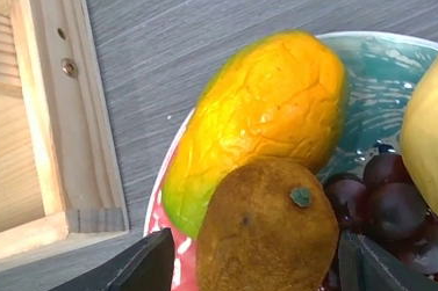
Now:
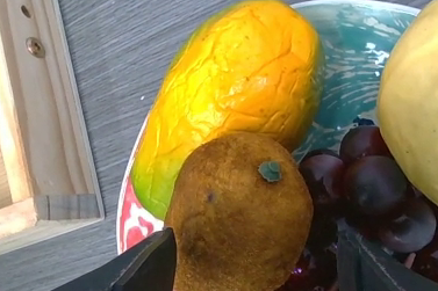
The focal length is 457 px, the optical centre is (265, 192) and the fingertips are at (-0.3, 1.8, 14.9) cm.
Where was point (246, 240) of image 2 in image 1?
[278, 260]
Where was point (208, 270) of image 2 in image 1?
[240, 288]
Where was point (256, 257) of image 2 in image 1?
[286, 277]
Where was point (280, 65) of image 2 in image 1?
[309, 95]
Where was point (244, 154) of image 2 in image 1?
[276, 180]
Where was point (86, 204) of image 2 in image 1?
[113, 218]
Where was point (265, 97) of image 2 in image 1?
[294, 126]
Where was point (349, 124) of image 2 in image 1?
[369, 149]
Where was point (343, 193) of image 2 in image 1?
[366, 216]
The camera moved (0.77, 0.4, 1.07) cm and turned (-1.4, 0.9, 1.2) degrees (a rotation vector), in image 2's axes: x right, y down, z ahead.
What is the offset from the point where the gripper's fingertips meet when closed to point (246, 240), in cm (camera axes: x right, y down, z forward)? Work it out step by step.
In image 1: (278, 260)
Lens distortion: small
With the camera's turn undone = (278, 260) rotated by (1.4, -0.9, -1.2) degrees = (272, 248)
Parallax in x = 272 - 246 = 26 px
Pixels from centre = 272 - 265 = 7 px
Depth = (focal length × move right - pixels from centre × move ahead) / parallax = (457 × 0.77 - 7 × 1.07) / 26 = (351.89 - 7.49) / 26 = 344.4 / 26 = 13.2 cm
Right of the camera = (x - centre x) × depth / focal length = (246 - 265) × 13.2 / 457 = -0.5 cm
Down from the camera = (y - centre y) × depth / focal length = (240 - 192) × 13.2 / 457 = 1.4 cm
From the fingertips = (right, down, depth) - fingertips = (-0.5, 1.4, 13.2) - (-0.3, 1.8, 14.9) = (-0.2, -0.4, -1.7) cm
If I closed now, would that point be between the fingertips? maybe
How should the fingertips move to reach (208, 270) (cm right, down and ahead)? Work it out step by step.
In image 1: (240, 288)
Lens distortion: small
With the camera's turn undone = (240, 288) rotated by (1.4, -0.9, -1.2) degrees = (235, 277)
Parallax in x = 235 - 208 = 27 px
Pixels from centre = 235 - 265 = -30 px
Depth = (focal length × move right - pixels from centre × move ahead) / parallax = (457 × 0.77 - (-30) × 1.07) / 27 = (351.89 - (-32.1)) / 27 = 383.99 / 27 = 14.2 cm
Right of the camera = (x - centre x) × depth / focal length = (208 - 265) × 14.2 / 457 = -1.8 cm
Down from the camera = (y - centre y) × depth / focal length = (270 - 192) × 14.2 / 457 = 2.4 cm
From the fingertips = (right, down, depth) - fingertips = (-1.8, 2.4, 14.2) - (-0.3, 1.8, 14.9) = (-1.5, 0.6, -0.7) cm
If I closed now, would that point be between the fingertips? yes
